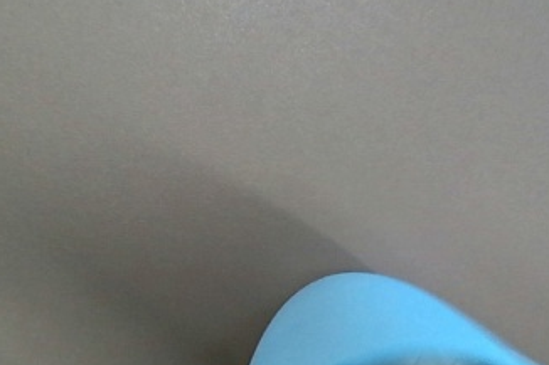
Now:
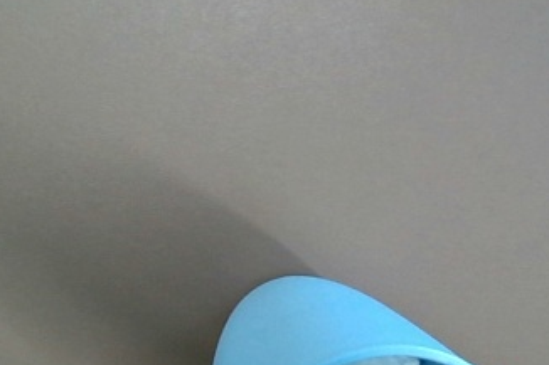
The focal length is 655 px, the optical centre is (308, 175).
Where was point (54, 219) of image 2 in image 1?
[71, 212]
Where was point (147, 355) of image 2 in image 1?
out of view
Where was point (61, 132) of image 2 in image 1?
[75, 112]
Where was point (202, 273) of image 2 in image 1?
[241, 269]
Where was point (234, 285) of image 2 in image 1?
[278, 282]
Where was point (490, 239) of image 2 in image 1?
out of view
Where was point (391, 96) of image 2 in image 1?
[453, 59]
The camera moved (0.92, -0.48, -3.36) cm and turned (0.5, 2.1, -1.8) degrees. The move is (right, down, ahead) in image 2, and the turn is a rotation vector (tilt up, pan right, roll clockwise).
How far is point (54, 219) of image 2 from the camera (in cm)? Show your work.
Same point in image 1: (71, 212)
Lens distortion: small
Without the rotation = (71, 212) rotated by (-0.5, -2.1, 1.8) degrees = (42, 210)
Shift in x = 42 - 54 = -12 px
Pixels from centre = 42 - 308 = -266 px
Depth = (focal length × move right - pixels from centre × move ahead) / shift = (655 × 0.92 - (-266) × (-3.36)) / (-12) = (602.6 - 893.76) / (-12) = -291.16 / (-12) = 24.3 cm
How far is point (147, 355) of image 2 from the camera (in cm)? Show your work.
Same point in image 1: out of view, so can't triangulate
Estimated depth ≈ 25.2 cm
